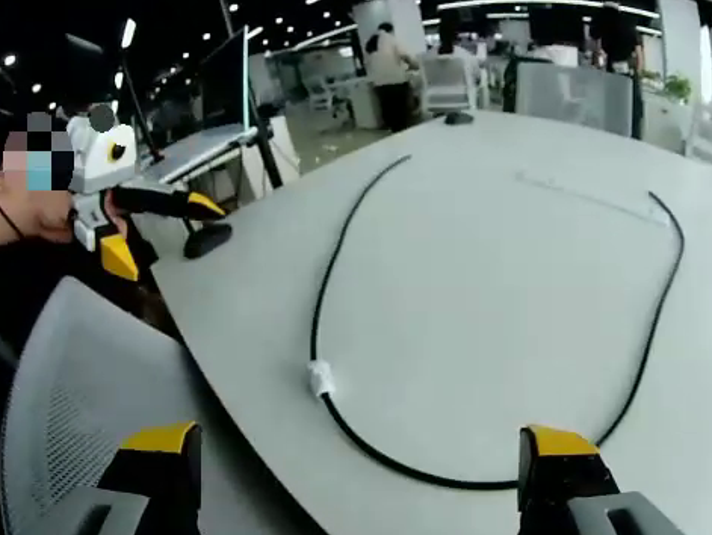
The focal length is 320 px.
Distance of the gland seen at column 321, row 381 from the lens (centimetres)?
25.3 cm.
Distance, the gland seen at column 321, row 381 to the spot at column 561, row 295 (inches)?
10.1 in.
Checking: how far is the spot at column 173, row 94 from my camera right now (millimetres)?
3561 mm.
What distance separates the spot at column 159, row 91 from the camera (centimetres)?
344.8 cm.
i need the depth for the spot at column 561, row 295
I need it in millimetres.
287 mm.
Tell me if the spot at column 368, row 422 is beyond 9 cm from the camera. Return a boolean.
True
